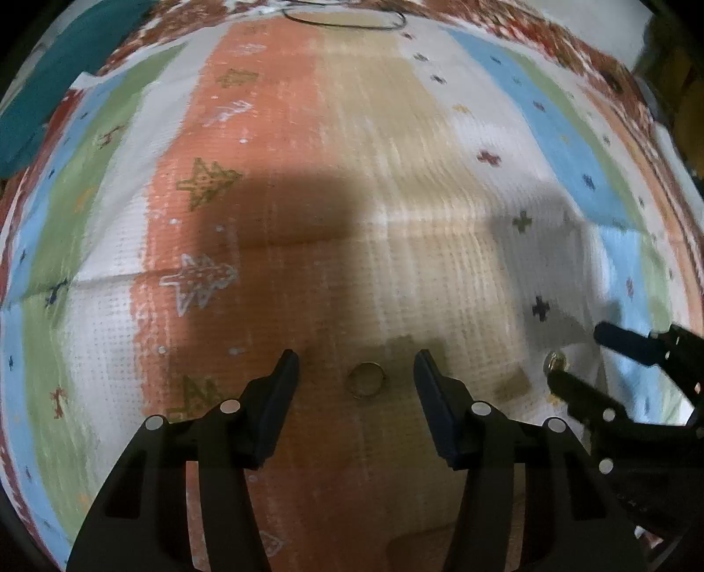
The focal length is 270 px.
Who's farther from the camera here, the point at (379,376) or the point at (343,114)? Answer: The point at (343,114).
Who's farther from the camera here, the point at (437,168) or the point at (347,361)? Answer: The point at (437,168).
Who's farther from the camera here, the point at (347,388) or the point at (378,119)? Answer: The point at (378,119).
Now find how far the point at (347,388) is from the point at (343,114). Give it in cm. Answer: 17.5 cm.
